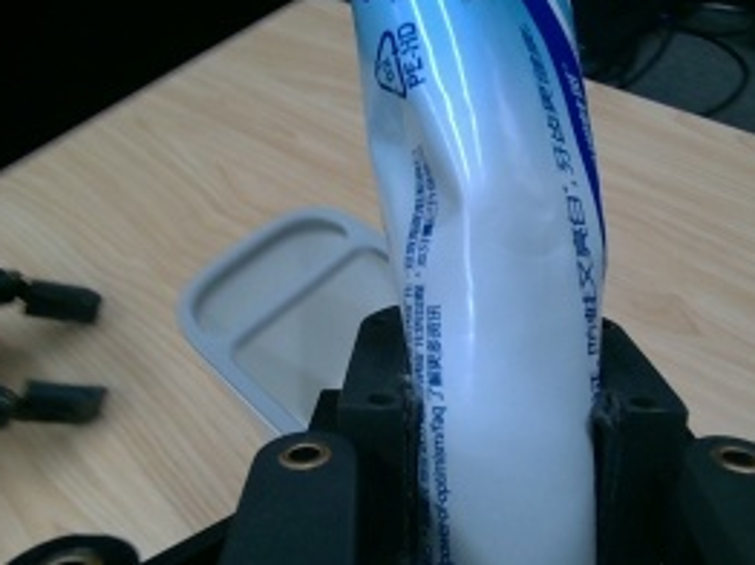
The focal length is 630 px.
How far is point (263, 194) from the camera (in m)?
0.433
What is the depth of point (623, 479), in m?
0.079
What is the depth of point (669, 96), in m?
1.460
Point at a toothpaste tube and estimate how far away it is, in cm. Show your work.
Position in the image: (474, 99)
Edge pixels: (406, 340), (599, 326)
Span in the image = √((599 − 406)² + (340 − 326)²) = 194 px
Real span ≈ 2.6 cm
Depth = focal length × real span / span in the image = 630 × 2.6 / 194 = 8.4 cm
